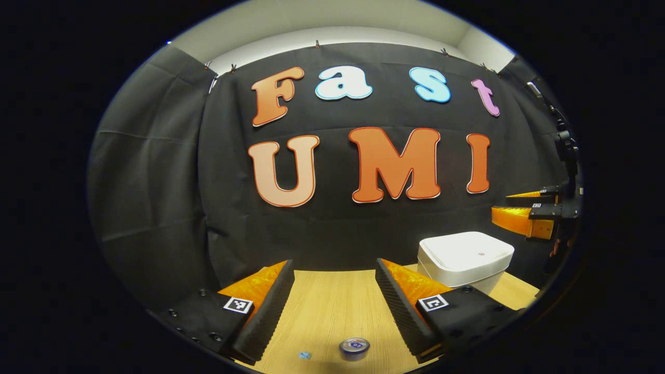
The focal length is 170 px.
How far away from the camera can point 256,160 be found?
2.192 feet

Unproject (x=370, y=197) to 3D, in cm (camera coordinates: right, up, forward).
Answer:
(15.7, -3.6, 66.1)

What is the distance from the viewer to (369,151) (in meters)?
0.645

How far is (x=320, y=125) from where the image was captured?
0.651 meters

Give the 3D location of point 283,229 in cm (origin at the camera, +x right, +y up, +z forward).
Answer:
(-21.1, -19.9, 69.8)

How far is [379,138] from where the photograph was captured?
639mm

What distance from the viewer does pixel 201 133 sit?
642 millimetres

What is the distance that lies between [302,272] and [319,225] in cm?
33.0

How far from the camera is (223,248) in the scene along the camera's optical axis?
2.134ft

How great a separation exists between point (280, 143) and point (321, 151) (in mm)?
184

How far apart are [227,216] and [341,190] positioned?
0.550 m

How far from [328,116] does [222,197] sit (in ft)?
2.087

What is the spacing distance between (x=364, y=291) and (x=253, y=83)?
127.6 centimetres

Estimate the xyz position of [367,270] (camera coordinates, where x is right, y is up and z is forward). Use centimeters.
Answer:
(18.5, -47.6, 76.0)

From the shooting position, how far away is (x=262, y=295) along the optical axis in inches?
3.09

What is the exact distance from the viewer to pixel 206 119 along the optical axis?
0.639m

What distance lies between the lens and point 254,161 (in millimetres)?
669

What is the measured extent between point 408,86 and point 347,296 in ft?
3.712
